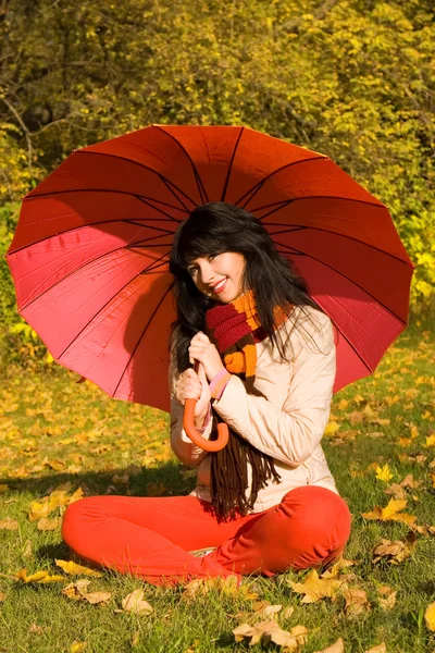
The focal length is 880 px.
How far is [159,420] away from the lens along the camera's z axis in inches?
307

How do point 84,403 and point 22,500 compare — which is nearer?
point 22,500

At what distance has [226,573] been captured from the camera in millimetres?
3307

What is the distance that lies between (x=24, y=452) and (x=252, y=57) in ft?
27.1

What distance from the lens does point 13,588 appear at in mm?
3391

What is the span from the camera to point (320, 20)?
15.3 metres

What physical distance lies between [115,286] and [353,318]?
103cm

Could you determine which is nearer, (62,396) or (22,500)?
(22,500)

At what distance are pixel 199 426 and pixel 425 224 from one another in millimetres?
11624

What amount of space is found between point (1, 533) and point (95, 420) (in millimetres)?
3738

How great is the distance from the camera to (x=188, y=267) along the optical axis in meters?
3.36

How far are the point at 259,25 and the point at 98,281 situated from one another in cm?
1088

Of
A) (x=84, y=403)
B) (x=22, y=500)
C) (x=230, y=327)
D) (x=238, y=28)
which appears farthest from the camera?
(x=238, y=28)

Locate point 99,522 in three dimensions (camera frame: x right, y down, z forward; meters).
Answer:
(-0.46, 0.76, 3.41)

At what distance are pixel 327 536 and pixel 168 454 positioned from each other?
117 inches

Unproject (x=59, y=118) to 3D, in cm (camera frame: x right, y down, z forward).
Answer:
(-269, -353, 1498)

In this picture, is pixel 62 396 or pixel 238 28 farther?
pixel 238 28

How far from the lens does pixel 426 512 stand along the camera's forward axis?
3986 millimetres

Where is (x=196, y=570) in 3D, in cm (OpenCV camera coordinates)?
(-8, 91, 328)

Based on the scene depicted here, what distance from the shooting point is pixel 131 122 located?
1272cm

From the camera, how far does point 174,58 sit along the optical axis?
12.6 metres

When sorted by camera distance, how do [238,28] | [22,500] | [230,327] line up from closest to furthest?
[230,327] < [22,500] < [238,28]

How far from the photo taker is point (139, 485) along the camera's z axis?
17.0 feet
